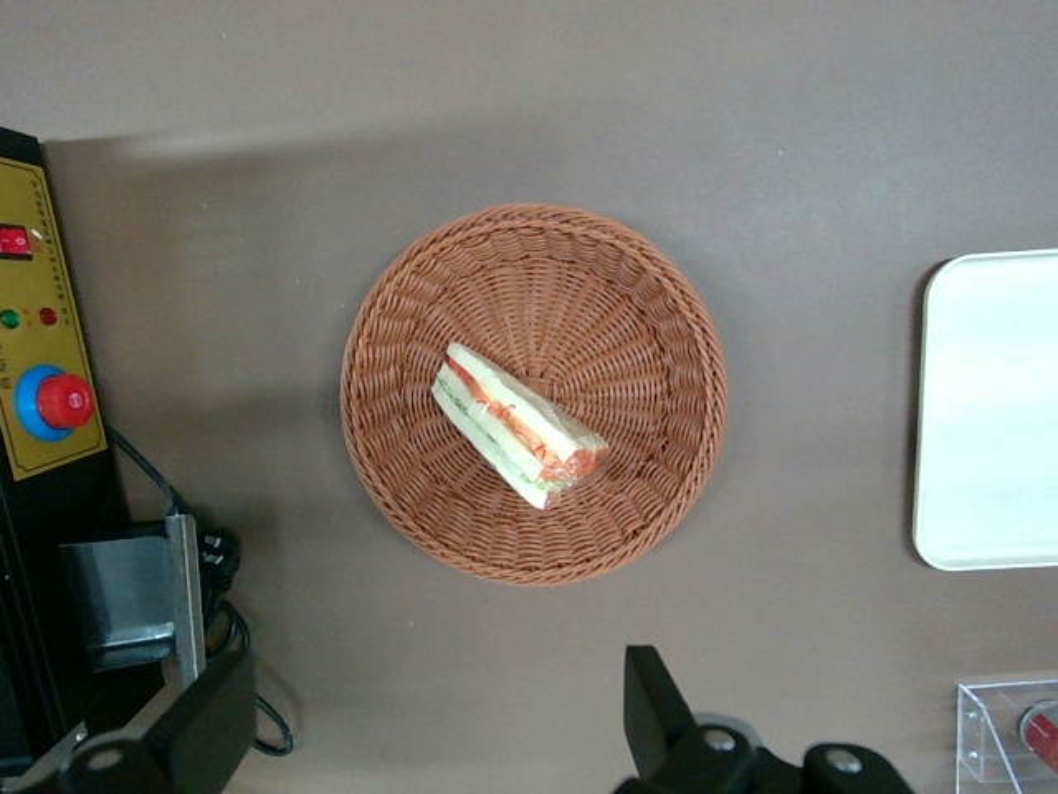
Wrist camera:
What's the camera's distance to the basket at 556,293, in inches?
approx. 20.0 inches
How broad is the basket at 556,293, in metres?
approx. 0.291 metres
